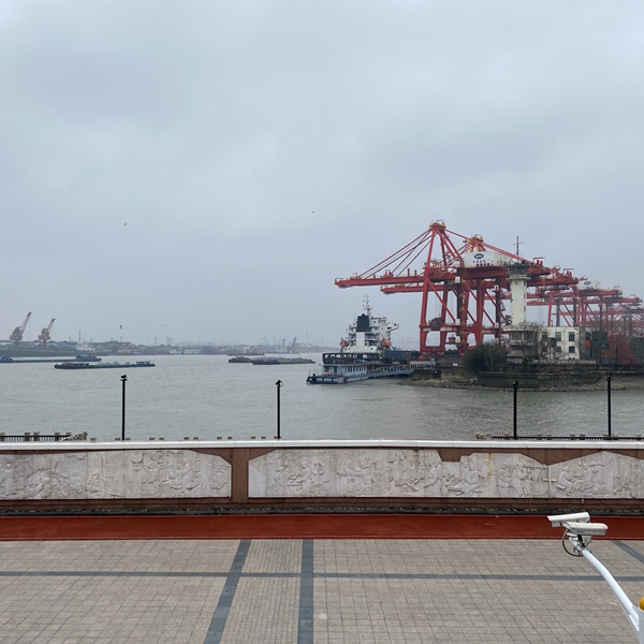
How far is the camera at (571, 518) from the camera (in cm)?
593.0
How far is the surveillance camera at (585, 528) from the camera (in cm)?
560.0
